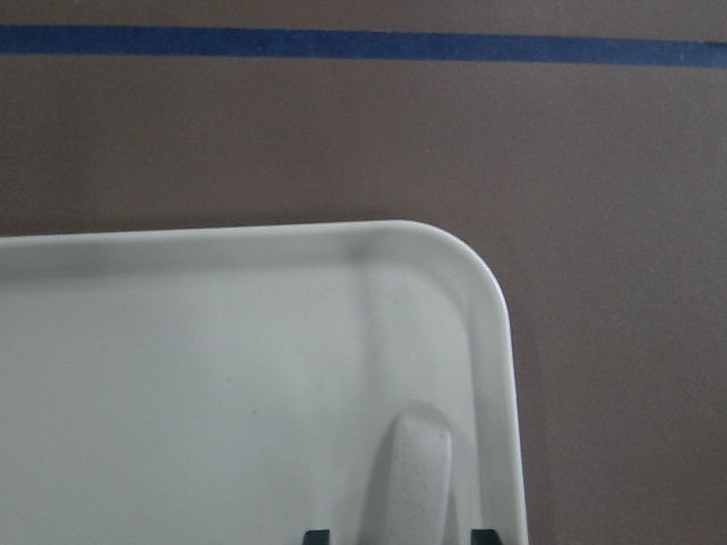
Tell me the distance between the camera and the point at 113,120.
16.8 centimetres
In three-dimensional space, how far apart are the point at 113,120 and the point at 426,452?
14.3 centimetres
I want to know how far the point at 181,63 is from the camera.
17.2 centimetres
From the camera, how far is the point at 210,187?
16.9 centimetres
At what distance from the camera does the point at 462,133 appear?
17.9 centimetres
